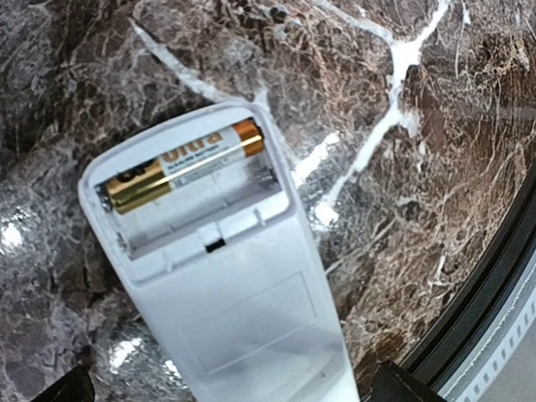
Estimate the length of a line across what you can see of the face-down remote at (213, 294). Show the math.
True span ≈ 5.2 cm
Edge pixels: (148, 327), (315, 244)
Apparent span = √((315 − 148)² + (327 − 244)²) = 186 px
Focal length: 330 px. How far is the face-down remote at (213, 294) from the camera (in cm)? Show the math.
Depth = focal length × true span / apparent span = 330 × 5.2 / 186 = 9.2 cm
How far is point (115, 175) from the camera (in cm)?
8.0
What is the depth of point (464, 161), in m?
0.12
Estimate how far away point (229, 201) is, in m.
0.09
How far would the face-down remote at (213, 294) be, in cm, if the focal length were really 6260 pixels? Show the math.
Depth = focal length × true span / apparent span = 6260 × 5.2 / 186 = 175.0 cm
